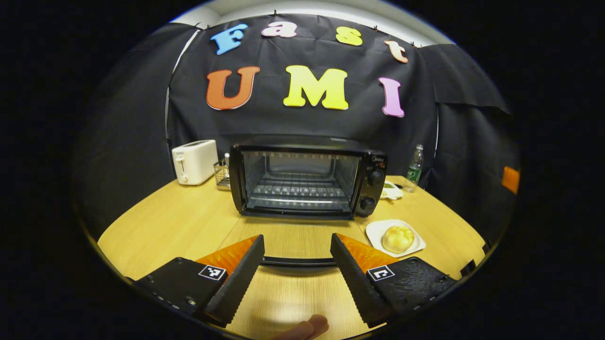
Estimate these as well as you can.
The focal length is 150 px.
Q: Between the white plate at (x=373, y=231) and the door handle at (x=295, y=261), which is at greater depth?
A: the white plate
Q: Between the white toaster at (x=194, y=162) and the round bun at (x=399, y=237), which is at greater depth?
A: the white toaster
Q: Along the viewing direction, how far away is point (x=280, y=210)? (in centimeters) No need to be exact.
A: 33 centimeters
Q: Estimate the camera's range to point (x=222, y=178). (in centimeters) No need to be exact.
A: 47 centimeters
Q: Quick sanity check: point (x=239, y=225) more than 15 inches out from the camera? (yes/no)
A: no
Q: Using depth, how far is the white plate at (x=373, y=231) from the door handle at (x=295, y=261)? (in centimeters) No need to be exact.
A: 19 centimeters
